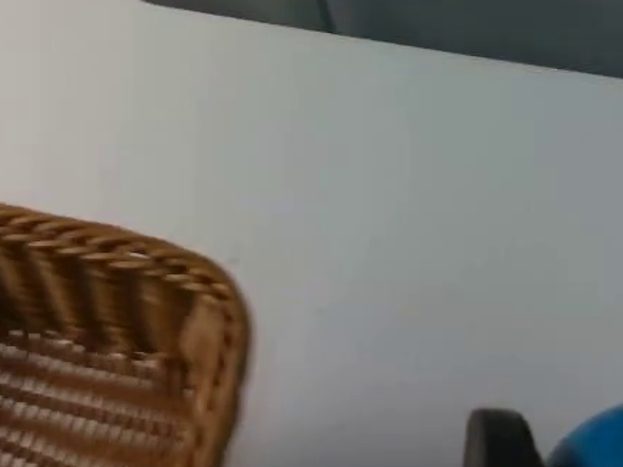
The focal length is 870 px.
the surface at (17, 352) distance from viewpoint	49.4 cm
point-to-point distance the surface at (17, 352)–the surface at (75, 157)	13.4 cm
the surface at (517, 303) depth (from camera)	46.3 cm
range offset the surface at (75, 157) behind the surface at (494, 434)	45.6 cm
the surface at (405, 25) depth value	63.7 cm
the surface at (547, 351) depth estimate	44.8 cm
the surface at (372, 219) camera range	50.3 cm
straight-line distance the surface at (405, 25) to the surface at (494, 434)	56.1 cm
